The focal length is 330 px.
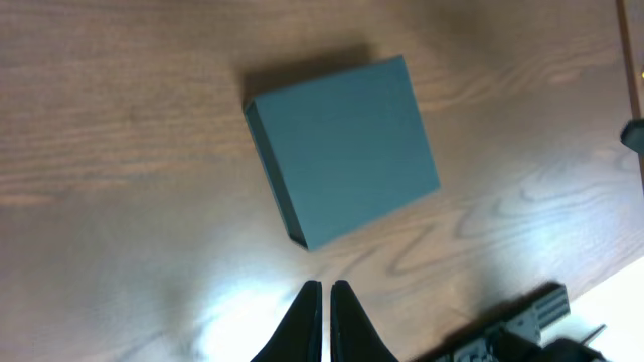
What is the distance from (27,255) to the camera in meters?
0.34

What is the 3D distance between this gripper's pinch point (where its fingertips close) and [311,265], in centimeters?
37.4

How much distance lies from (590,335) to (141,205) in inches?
35.63

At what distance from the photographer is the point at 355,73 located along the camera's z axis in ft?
1.28

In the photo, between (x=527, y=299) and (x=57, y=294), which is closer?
(x=57, y=294)

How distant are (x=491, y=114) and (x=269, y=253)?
458mm

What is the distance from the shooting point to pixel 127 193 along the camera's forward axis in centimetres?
37.4

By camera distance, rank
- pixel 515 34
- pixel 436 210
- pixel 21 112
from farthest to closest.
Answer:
pixel 515 34 > pixel 436 210 > pixel 21 112

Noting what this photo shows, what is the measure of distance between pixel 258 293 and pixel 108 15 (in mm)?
376

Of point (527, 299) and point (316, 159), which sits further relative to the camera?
point (527, 299)

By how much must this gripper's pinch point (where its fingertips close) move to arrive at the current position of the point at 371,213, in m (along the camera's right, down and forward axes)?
(0.059, 0.005, 0.304)

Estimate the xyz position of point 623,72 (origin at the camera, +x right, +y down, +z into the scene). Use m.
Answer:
(0.680, -0.247, 0.735)

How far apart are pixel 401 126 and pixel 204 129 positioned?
0.809 feet

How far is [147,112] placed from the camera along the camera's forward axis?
0.38 m

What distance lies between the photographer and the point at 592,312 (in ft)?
2.31

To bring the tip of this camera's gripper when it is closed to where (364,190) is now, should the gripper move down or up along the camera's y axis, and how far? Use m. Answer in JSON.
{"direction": "up", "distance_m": 0.023}

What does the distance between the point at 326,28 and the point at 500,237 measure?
472 mm

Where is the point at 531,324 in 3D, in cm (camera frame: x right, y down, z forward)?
(37.9, 26.1, 59.0)

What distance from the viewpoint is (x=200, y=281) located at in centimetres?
40.4

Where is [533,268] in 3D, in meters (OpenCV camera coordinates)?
(0.408, 0.170, 0.630)

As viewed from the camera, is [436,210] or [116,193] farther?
[436,210]

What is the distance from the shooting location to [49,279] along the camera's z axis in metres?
0.35

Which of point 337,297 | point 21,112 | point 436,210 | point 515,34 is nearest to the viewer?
point 337,297

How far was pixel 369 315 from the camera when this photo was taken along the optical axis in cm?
49.4

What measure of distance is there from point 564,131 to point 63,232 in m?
0.85

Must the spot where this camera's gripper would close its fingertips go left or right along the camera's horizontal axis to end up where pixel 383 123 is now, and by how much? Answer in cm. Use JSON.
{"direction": "right", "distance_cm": 7.5}

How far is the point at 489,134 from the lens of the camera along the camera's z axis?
0.58m
